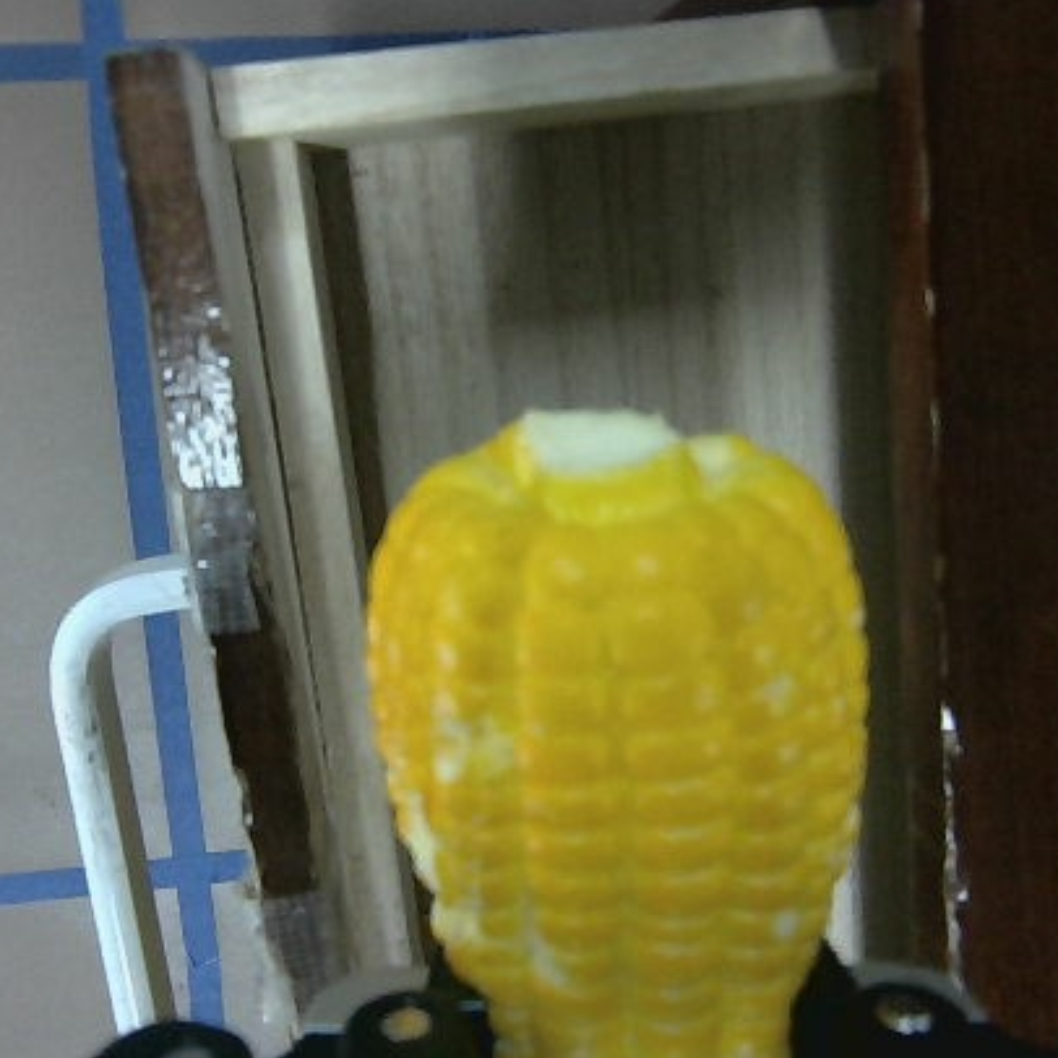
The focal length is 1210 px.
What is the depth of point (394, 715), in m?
0.11
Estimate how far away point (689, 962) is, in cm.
10.7
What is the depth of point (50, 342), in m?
0.34
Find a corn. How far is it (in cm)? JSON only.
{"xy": [621, 644], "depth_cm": 10.2}
